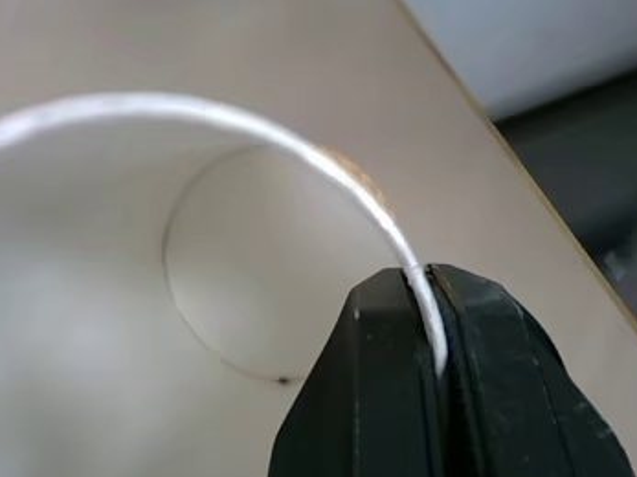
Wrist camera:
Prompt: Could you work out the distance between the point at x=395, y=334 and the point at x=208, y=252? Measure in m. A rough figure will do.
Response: Best guess: 0.07 m.

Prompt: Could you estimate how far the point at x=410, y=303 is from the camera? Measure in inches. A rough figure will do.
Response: Around 3 in.

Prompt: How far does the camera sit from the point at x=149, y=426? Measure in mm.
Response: It's about 125 mm away.

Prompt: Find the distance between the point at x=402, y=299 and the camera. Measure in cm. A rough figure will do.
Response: 8 cm from the camera.

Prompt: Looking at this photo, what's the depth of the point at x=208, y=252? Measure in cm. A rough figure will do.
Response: It's roughly 14 cm from the lens.

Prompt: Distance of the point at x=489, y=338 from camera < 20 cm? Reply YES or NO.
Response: YES

